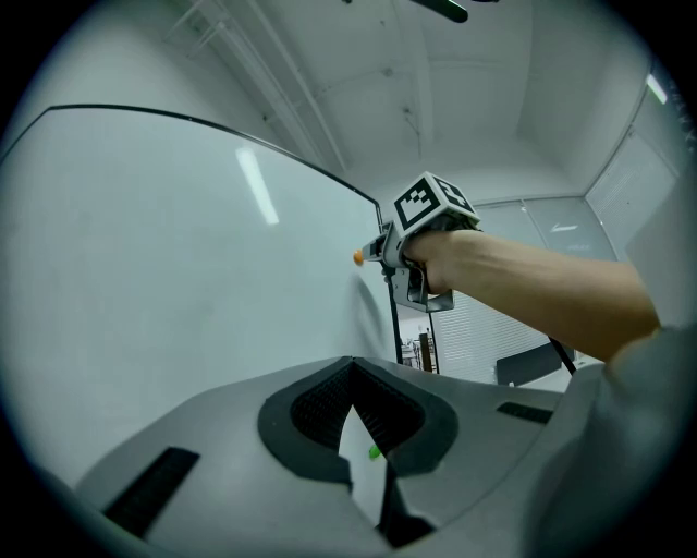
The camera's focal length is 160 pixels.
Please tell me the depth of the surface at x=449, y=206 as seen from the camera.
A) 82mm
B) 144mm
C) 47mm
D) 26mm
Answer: B)
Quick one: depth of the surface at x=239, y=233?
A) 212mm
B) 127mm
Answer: A)
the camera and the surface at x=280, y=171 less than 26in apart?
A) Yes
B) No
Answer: A)
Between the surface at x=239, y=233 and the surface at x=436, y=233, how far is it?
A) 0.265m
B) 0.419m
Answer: A)
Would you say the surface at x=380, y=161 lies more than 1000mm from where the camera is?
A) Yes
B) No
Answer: A)
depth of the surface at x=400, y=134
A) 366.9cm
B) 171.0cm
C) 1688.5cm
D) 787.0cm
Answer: B)
